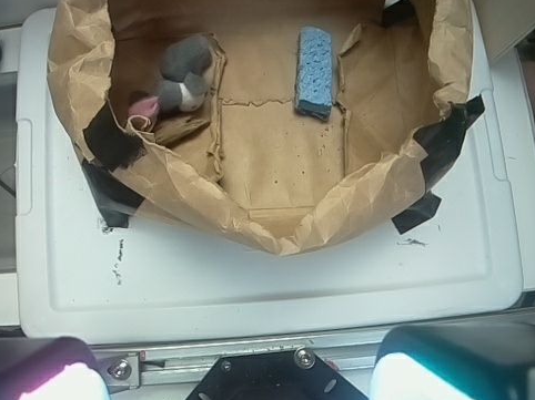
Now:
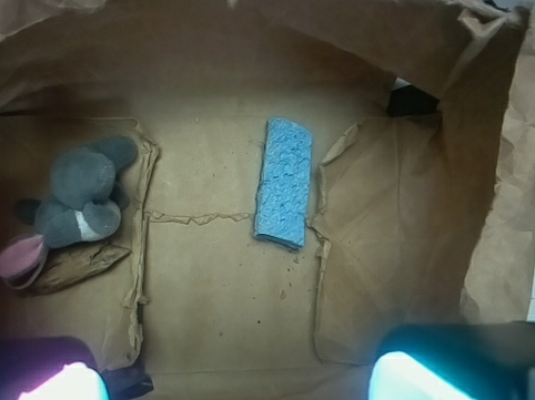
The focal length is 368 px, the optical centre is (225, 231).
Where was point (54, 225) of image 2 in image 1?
[166, 89]
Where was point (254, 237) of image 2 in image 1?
[296, 110]
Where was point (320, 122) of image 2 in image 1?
[336, 35]
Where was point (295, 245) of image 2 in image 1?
[325, 116]
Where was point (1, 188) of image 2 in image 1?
[116, 88]
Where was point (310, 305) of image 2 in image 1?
[339, 157]
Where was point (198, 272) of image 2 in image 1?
[257, 137]
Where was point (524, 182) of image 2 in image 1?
[451, 0]
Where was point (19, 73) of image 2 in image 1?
[137, 4]
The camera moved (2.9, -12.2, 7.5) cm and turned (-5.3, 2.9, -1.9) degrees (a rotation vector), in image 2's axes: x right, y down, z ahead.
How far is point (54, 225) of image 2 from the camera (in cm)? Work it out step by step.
Match in image 1: (166, 89)
Lens distortion: small
Without the rotation = (166, 89) rotated by (5.3, -2.9, 1.9) degrees = (149, 44)
Disparity in y = 44 - 225 = -181 px
Pixels from centre = 44 - 231 = -187 px
Depth = (focal length * move down - pixels from centre * move ahead) / disparity = (368 * (-12.2) - (-187) * 7.5) / (-181) = (-4489.6 - (-1402.5)) / (-181) = -3087.1 / (-181) = 17.1 cm
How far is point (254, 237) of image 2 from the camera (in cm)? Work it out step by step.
Match in image 1: (296, 110)
Lens distortion: small
Without the rotation = (296, 110) rotated by (5.3, -2.9, 1.9) degrees = (284, 74)
Disparity in y = 74 - 237 = -163 px
Pixels from centre = 74 - 231 = -157 px
Depth = (focal length * move down - pixels from centre * move ahead) / disparity = (368 * (-12.2) - (-157) * 7.5) / (-163) = (-4489.6 - (-1177.5)) / (-163) = -3312.1 / (-163) = 20.3 cm
